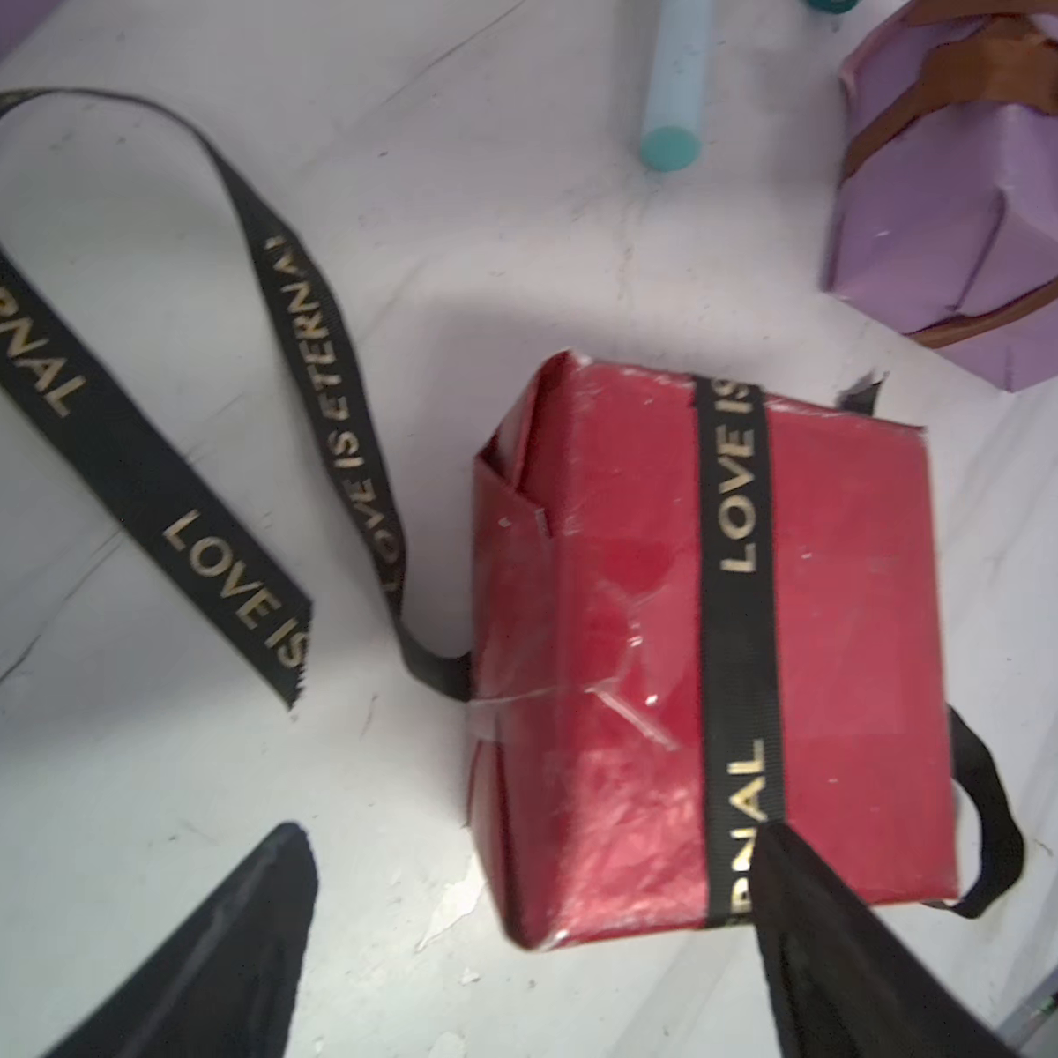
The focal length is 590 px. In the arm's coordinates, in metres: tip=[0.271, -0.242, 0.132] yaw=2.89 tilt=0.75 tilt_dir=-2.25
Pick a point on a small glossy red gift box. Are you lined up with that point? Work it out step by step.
Small glossy red gift box: pixel (611, 821)
Going straight down, the gripper lands at: (420, 750)
Error right in the image ≈ 0.031 m
Error up in the image ≈ -0.007 m
Image right, in the arm's axes = (cos(yaw), sin(yaw)) = (cos(2.89), sin(2.89)) = (-0.969, 0.249)
Image up, in the arm's axes = (-sin(yaw), cos(yaw)) = (-0.249, -0.969)
Move = error right * image right + error up * image up = 0.031 * (-0.969, 0.249) + (-0.007) * (-0.249, -0.969) = (-0.028, 0.015) m
Target = tip + move = (0.271, -0.242) + (-0.028, 0.015) = (0.243, -0.227) m
Length of the move = sqrt((-0.028)^2 + 0.015^2) = 0.032 m
Lined up (within 0.02 m)? 0.032 >= 0.02, so no
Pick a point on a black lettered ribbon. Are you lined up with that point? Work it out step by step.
Black lettered ribbon: pixel (58, 383)
Going straight down, the gripper lands at: (420, 750)
Error right in the image ≈ -0.111 m
Error up in the image ≈ 0.103 m
Image right, in the arm's axes = (cos(yaw), sin(yaw)) = (cos(2.89), sin(2.89)) = (-0.969, 0.249)
Image up, in the arm's axes = (-sin(yaw), cos(yaw)) = (-0.249, -0.969)
Move = error right * image right + error up * image up = -0.111 * (-0.969, 0.249) + 0.103 * (-0.249, -0.969) = (0.082, -0.127) m
Target = tip + move = (0.271, -0.242) + (0.082, -0.127) = (0.353, -0.369) m
Length of the move = sqrt(0.082^2 + (-0.127)^2) = 0.151 m
Lined up (within 0.02 m)? 0.151 >= 0.02, so no
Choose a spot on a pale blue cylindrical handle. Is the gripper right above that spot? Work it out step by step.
Pale blue cylindrical handle: pixel (670, 145)
Going straight down, the gripper lands at: (420, 750)
Error right in the image ≈ 0.092 m
Error up in the image ≈ 0.228 m
Image right, in the arm's axes = (cos(yaw), sin(yaw)) = (cos(2.89), sin(2.89)) = (-0.969, 0.249)
Image up, in the arm's axes = (-sin(yaw), cos(yaw)) = (-0.249, -0.969)
Move = error right * image right + error up * image up = 0.092 * (-0.969, 0.249) + 0.228 * (-0.249, -0.969) = (-0.146, -0.198) m
Target = tip + move = (0.271, -0.242) + (-0.146, -0.198) = (0.125, -0.440) m
Length of the move = sqrt((-0.146)^2 + (-0.198)^2) = 0.246 m
Lined up (within 0.02 m)? 0.246 >= 0.02, so no
